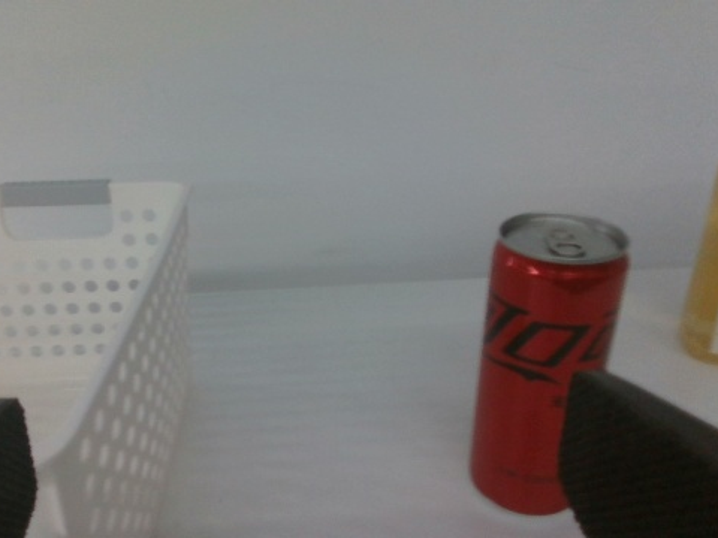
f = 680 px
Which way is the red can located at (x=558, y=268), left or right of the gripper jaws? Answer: Right.
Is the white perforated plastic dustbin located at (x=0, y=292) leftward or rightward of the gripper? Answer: Left.
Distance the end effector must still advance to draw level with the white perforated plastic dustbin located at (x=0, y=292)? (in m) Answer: About 0.316 m.
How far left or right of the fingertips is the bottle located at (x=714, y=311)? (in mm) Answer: Right by 284 mm.
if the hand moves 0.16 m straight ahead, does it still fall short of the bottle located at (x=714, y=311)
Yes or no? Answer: Yes.
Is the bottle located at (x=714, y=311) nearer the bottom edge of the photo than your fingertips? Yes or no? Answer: No.
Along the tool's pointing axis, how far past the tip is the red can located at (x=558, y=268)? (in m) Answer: About 0.161 m.
